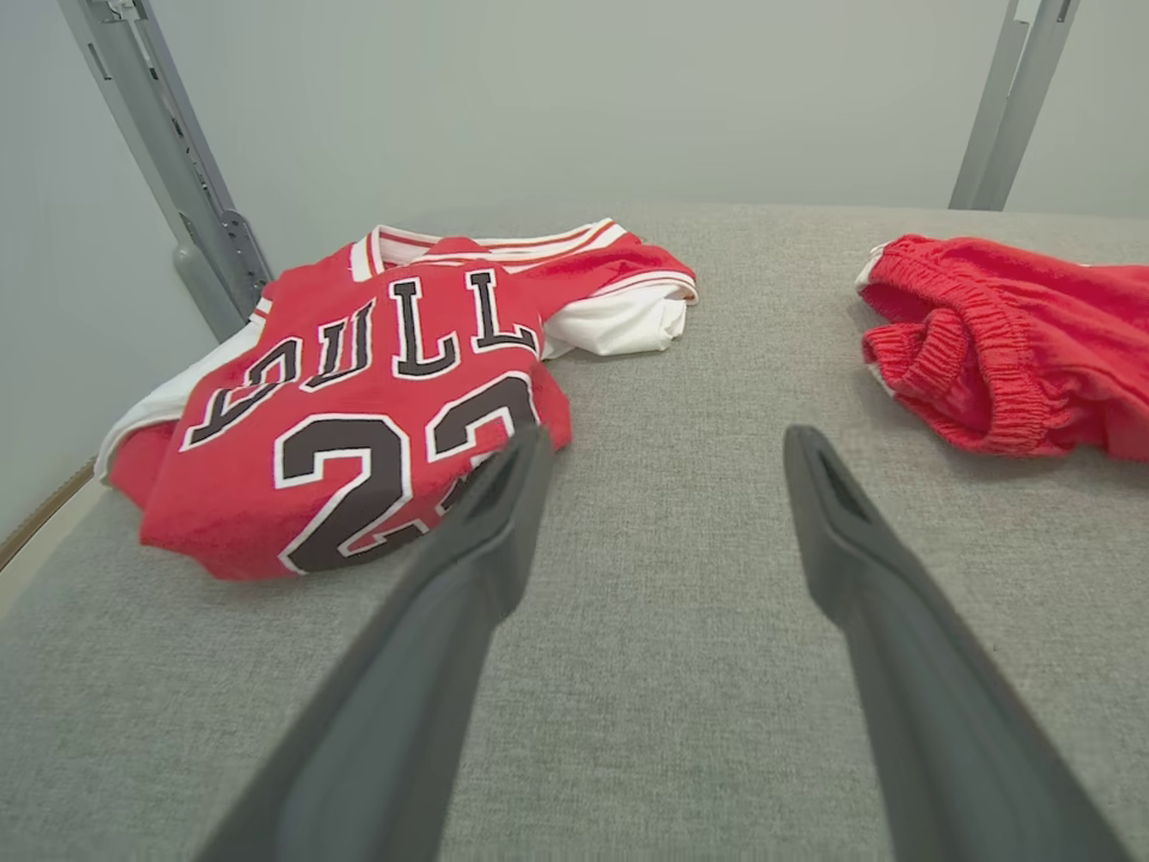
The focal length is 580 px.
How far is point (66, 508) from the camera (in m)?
0.52
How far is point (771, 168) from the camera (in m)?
0.73
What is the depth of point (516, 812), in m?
0.16
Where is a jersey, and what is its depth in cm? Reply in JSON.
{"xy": [362, 394], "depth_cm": 20.6}
